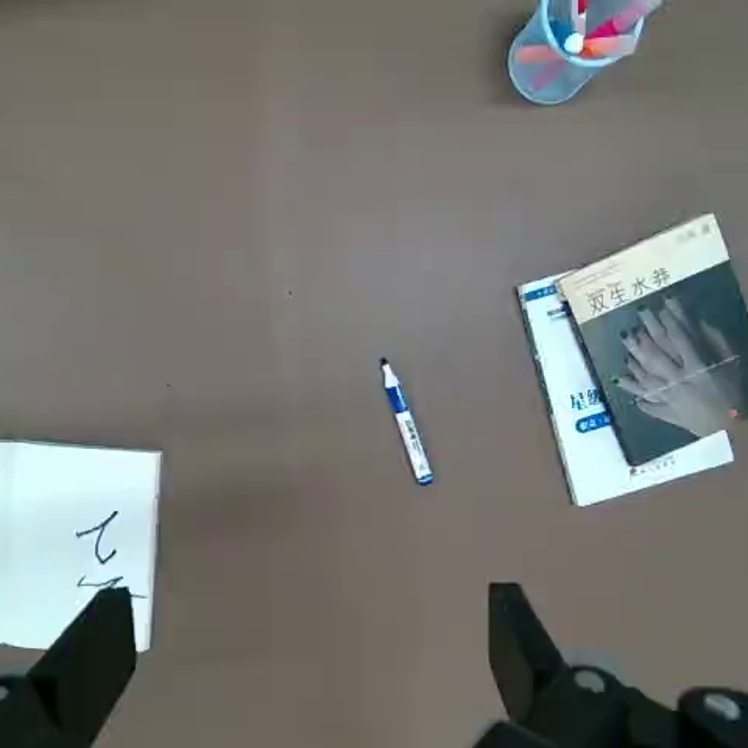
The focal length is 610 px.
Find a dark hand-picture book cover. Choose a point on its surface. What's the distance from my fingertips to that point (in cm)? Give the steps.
Where the fingertips would meet: at (316, 588), depth ≈ 15.6 cm
Dark hand-picture book cover: at (667, 334), depth ≈ 60.1 cm
Forward = object depth - fingertip depth = 60.1 - 15.6 = 44.5 cm
Right of the fingertips ≈ 32.8 cm
Down from the fingertips ≈ -9.7 cm
Distance = sqrt(forward^2 + right^2 + down^2) = sqrt(44.5^2 + 32.8^2 + (-9.7)^2) = 56.1 cm
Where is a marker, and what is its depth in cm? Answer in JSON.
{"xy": [395, 390], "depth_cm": 61.5}
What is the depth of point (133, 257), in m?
0.60
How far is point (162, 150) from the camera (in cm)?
60.0
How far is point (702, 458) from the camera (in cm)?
62.9
